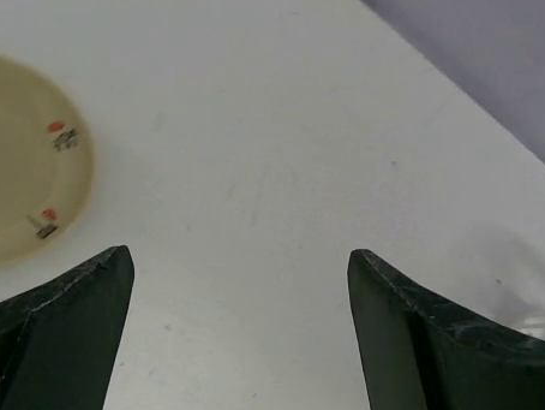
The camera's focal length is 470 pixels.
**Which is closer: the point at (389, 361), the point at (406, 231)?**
The point at (389, 361) sits closer.

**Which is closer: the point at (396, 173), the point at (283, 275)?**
The point at (283, 275) sits closer.

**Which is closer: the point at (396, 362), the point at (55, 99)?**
The point at (396, 362) sits closer.

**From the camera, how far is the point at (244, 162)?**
About 431 mm from the camera.

